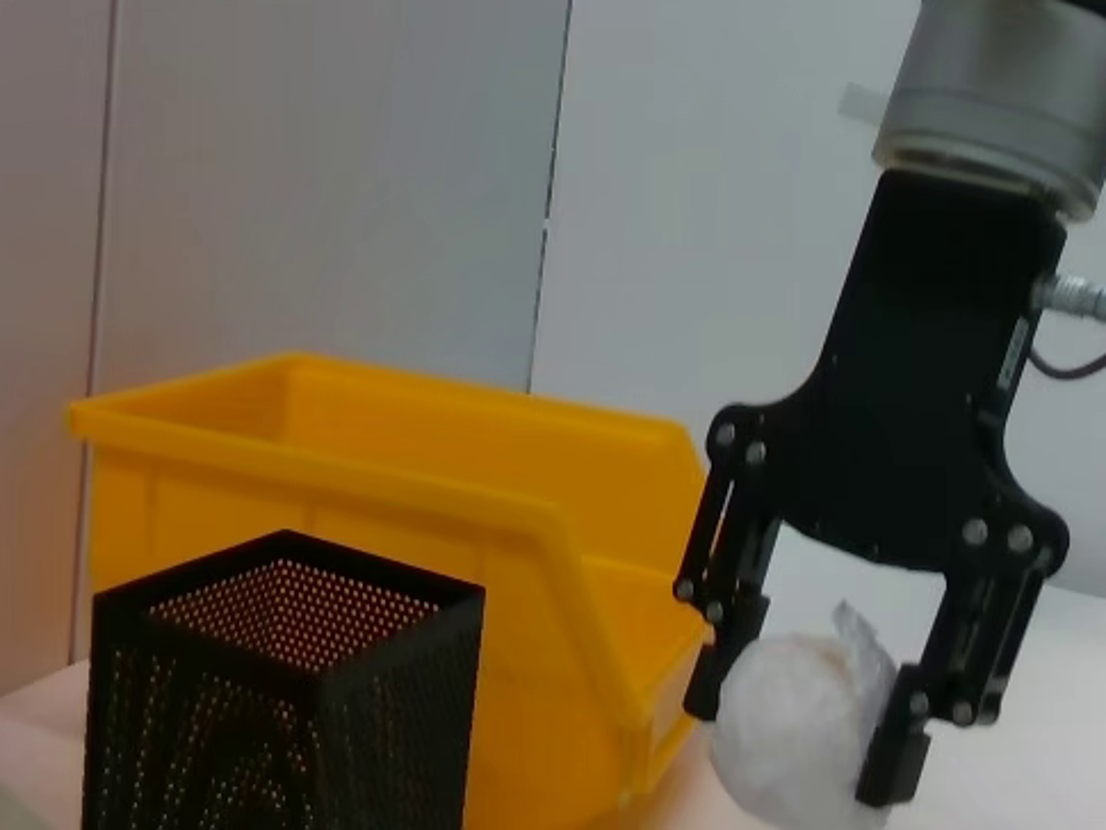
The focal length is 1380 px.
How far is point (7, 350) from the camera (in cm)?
50.2
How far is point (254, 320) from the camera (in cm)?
63.2
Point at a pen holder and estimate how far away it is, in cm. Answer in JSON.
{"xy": [279, 692], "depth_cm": 32.4}
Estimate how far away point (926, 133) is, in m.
0.30
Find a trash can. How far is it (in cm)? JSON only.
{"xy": [381, 468], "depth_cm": 44.7}
